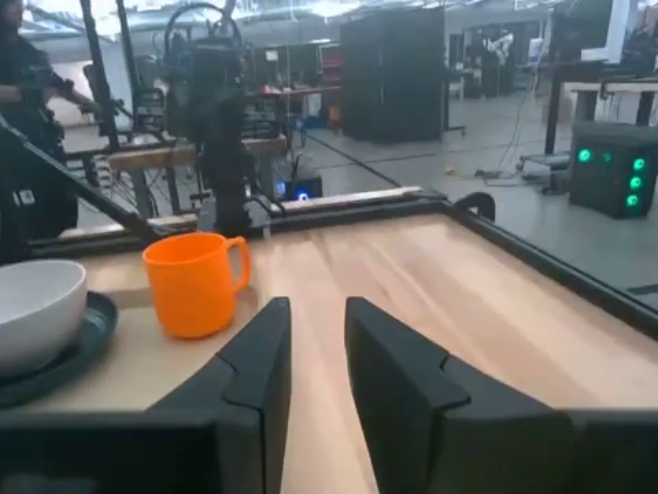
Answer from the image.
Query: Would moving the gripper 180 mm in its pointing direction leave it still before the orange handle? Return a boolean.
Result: True
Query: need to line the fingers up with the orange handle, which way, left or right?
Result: Left.
